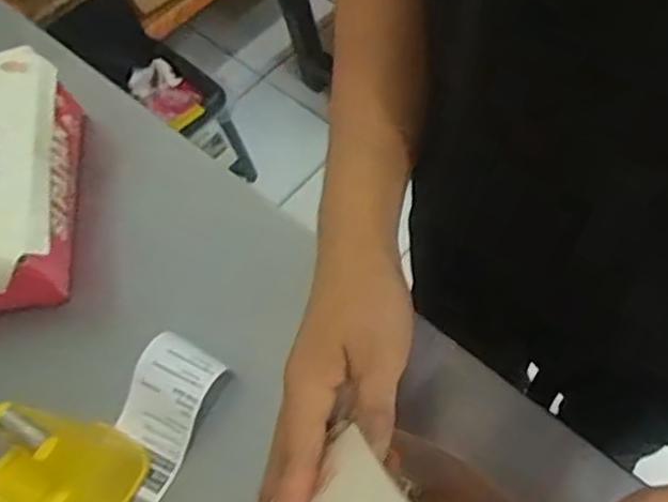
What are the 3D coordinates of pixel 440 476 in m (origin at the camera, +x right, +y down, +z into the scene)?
(0.064, 0.132, 0.391)

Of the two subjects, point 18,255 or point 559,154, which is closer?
point 18,255

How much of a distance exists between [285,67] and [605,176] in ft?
4.428

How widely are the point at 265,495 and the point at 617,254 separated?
13.90 inches

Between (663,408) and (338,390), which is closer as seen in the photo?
(338,390)

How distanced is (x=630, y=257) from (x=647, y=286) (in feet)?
0.096

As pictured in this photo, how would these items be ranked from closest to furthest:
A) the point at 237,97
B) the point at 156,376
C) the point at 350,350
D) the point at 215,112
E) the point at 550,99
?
the point at 350,350
the point at 156,376
the point at 550,99
the point at 215,112
the point at 237,97

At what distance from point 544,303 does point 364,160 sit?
0.289m

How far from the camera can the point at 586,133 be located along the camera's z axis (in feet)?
1.815

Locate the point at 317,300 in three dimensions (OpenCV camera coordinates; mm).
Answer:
(-6, 27, 380)

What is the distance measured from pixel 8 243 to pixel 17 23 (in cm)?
90.7

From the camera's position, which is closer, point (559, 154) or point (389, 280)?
point (389, 280)

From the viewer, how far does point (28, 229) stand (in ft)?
1.652

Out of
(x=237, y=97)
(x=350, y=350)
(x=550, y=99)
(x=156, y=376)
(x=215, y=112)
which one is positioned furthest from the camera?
(x=237, y=97)

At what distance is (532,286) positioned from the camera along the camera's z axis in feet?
1.909

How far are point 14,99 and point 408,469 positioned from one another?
39.5 cm

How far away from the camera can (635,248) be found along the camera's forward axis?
0.551 m

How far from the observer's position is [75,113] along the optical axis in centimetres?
59.3

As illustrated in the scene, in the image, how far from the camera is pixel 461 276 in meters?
0.589

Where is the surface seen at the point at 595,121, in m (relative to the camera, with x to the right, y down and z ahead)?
(0.228, -0.113, 0.548)

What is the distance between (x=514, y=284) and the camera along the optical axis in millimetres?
585

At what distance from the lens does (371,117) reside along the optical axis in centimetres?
36.7

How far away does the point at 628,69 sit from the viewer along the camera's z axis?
1.727 feet
